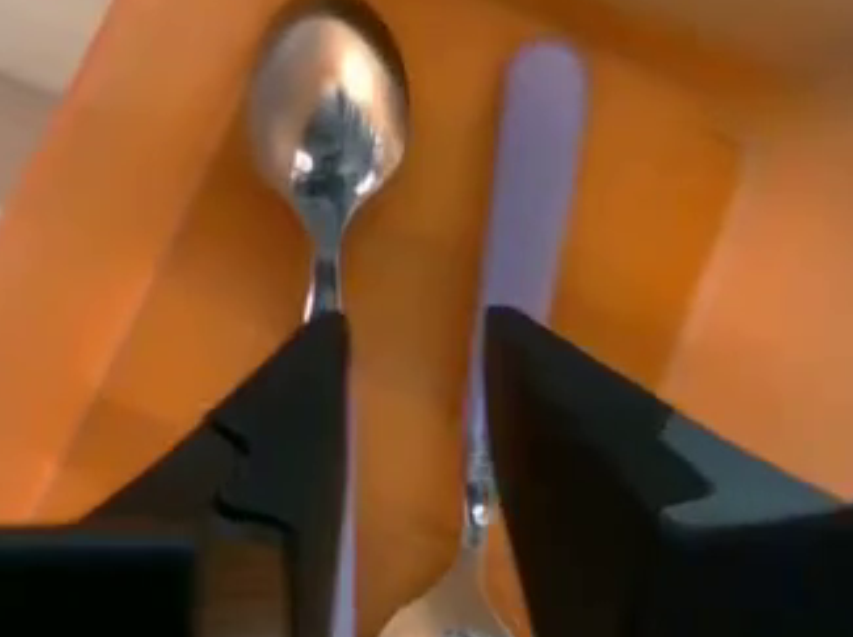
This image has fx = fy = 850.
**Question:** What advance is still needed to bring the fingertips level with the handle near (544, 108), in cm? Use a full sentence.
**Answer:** Projected onto the approach axis, the distance from the fingertips to the handle near (544, 108) comes to 8 centimetres.

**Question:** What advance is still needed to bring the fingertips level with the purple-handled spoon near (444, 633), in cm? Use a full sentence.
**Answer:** Projected onto the approach axis, the distance from the fingertips to the purple-handled spoon near (444, 633) comes to 3 centimetres.

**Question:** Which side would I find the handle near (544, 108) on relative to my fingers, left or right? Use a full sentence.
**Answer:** Horizontally, the handle near (544, 108) is offset from the gripper to the right.

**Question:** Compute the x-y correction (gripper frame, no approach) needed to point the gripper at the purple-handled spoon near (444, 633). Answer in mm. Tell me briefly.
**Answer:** It's 11 millimetres right and 87 millimetres down.

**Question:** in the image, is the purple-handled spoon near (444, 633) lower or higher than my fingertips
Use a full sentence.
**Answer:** The purple-handled spoon near (444, 633) is lower in the image.

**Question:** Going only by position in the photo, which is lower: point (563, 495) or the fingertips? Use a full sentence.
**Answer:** Point (563, 495) is lower in the photo.

